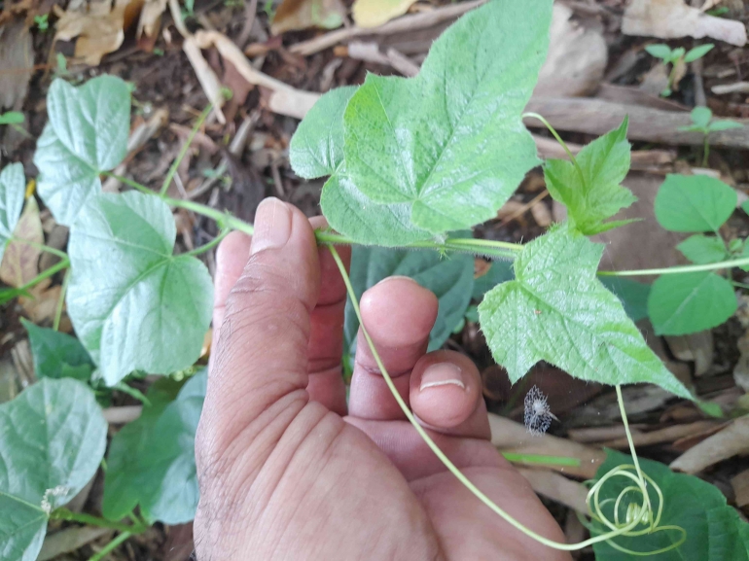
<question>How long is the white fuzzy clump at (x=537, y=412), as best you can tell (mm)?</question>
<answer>Approx. 16 millimetres</answer>
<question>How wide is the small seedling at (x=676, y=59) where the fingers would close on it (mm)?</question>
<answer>Approx. 23 millimetres</answer>
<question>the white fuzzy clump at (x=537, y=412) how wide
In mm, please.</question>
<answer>Approx. 8 millimetres</answer>
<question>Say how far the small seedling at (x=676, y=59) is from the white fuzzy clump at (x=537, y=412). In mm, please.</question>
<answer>Approx. 182 millimetres</answer>
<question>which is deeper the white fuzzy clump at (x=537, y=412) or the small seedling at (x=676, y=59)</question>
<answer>The small seedling</answer>
